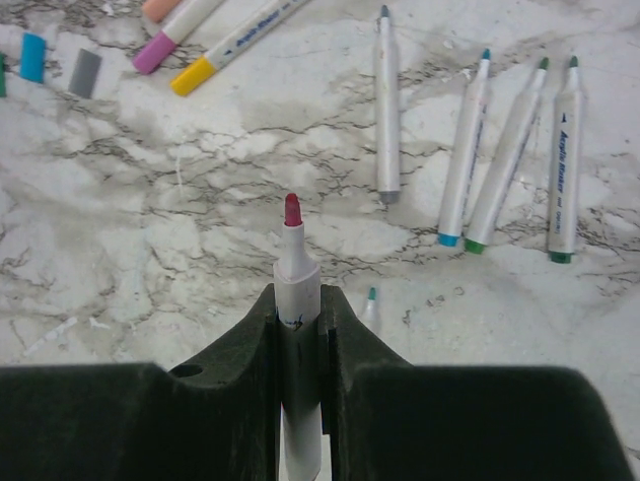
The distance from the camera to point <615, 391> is 231 mm.
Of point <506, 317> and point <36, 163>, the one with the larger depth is point <36, 163>.
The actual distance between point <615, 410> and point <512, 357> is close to 65 mm.
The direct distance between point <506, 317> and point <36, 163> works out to 345 mm.
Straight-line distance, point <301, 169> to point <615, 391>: 230 mm.
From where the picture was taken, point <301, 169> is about 254 mm away.
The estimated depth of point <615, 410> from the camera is 232 mm.
